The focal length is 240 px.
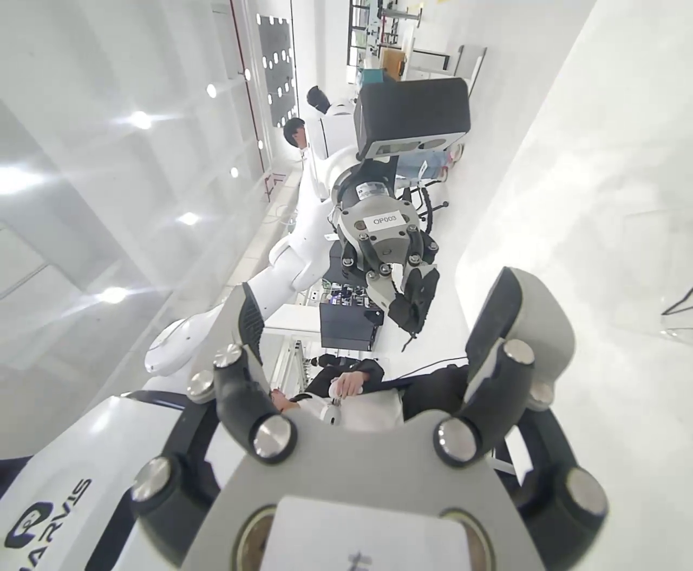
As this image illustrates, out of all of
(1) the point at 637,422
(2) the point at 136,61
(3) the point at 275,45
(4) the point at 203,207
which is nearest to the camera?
(1) the point at 637,422

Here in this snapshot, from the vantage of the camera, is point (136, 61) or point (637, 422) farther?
point (136, 61)

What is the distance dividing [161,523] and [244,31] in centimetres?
673.5

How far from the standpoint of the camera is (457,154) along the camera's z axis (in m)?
2.318

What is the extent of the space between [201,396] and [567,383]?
343 millimetres

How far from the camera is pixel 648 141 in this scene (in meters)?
0.215

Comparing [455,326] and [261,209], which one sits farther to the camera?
[261,209]

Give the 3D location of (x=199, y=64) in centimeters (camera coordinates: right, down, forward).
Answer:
(-272.0, -327.9, 389.6)

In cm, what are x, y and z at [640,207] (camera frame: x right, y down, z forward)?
(24.4, -5.3, 21.6)

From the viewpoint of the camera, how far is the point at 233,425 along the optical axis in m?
0.063

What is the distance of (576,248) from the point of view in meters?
0.272

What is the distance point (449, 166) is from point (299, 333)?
15.398ft

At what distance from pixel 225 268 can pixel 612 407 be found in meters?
5.603

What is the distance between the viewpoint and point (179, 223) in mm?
3889

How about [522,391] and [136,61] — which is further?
[136,61]

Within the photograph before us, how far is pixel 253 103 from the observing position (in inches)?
200.23

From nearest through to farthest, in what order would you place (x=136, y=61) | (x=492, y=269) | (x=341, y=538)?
(x=341, y=538) < (x=492, y=269) < (x=136, y=61)

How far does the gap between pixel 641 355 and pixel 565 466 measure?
228 millimetres

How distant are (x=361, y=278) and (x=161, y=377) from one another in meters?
0.471

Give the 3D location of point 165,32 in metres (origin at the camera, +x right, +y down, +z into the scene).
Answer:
(-2.844, -3.299, 3.370)

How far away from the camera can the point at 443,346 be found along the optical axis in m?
2.128

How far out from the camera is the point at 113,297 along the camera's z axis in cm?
318.4

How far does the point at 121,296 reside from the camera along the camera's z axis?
3.270 meters
